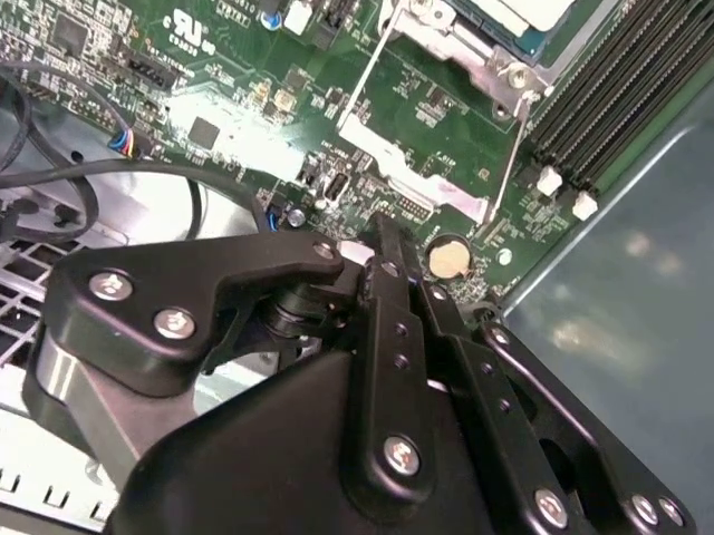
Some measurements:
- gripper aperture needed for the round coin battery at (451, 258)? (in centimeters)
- Roughly 2 centimeters
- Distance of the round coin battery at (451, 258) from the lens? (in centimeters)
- Roughly 21 centimeters
